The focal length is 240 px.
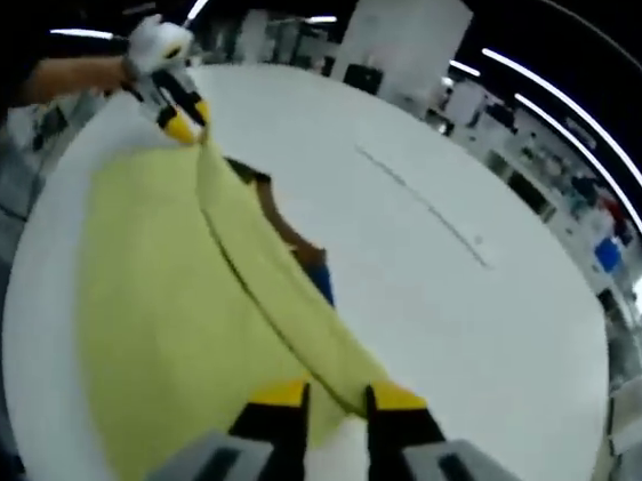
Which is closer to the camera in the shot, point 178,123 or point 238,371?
point 238,371

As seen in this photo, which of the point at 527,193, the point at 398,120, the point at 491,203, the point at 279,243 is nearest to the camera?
the point at 279,243

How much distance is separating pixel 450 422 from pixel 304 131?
1.419 feet

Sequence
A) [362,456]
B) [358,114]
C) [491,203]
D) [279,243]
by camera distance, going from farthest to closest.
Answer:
[358,114] > [491,203] > [279,243] > [362,456]

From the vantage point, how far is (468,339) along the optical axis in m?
0.162

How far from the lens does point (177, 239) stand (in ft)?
0.560

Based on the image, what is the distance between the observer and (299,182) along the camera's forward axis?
0.873 feet

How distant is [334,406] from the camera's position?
106mm

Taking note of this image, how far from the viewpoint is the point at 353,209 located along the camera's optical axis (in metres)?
0.250

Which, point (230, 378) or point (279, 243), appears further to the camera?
point (279, 243)

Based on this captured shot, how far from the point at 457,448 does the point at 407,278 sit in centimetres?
16.1

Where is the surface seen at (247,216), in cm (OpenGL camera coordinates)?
(-6.0, 2.0, -19.0)

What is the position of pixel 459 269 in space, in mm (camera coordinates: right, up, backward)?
(146, -27, -223)

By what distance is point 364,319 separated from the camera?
6.33 inches

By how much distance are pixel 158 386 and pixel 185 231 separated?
123 millimetres

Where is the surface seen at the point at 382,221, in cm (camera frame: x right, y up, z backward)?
(6.4, 2.1, -24.7)

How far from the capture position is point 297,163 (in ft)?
0.977

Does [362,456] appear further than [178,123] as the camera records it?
No

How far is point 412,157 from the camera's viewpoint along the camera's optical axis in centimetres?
42.5

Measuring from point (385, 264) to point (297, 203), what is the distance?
0.338 ft

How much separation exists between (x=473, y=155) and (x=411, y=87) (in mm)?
1020

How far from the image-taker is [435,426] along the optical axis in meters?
0.059

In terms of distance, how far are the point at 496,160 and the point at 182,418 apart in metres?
2.609
